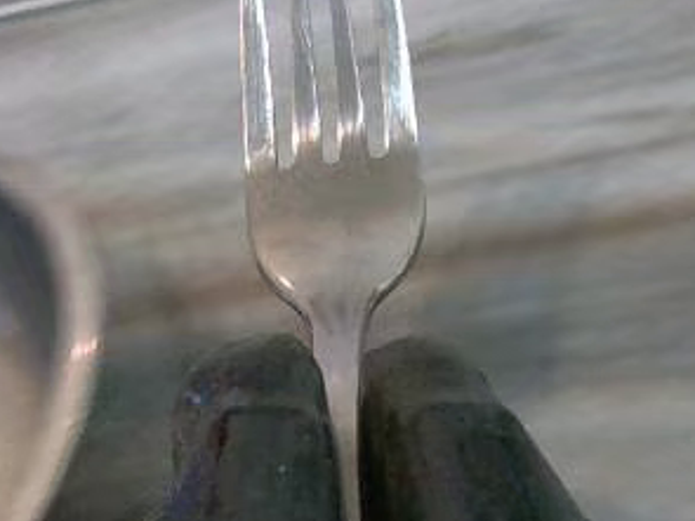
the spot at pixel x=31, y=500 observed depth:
10.6 cm
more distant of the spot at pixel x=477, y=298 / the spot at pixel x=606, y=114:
the spot at pixel x=606, y=114
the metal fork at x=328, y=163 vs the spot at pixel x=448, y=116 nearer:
the metal fork at x=328, y=163
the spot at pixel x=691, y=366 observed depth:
13.4 cm
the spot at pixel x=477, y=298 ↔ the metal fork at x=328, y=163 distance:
3.3 cm
